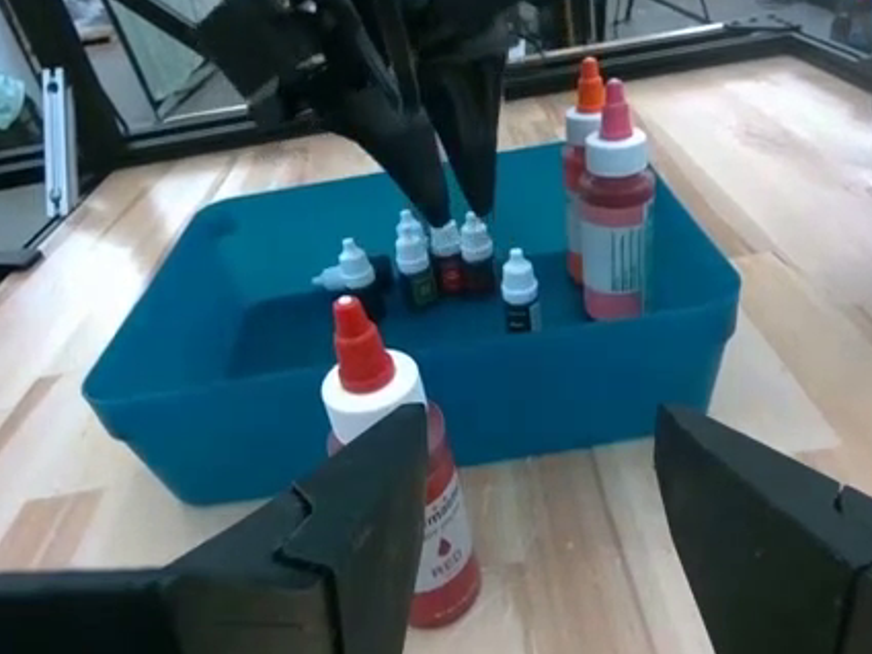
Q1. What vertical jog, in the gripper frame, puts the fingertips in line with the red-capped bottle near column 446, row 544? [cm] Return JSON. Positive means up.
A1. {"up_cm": -8.3}

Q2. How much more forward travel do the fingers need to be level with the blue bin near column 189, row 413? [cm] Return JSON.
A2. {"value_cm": 12.2}

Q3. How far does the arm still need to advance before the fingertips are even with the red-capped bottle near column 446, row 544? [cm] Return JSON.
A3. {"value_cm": 7.1}

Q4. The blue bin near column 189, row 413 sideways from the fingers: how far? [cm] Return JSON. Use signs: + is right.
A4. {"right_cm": -11.8}

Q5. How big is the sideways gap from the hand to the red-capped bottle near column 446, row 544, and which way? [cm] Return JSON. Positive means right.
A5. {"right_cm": -2.1}

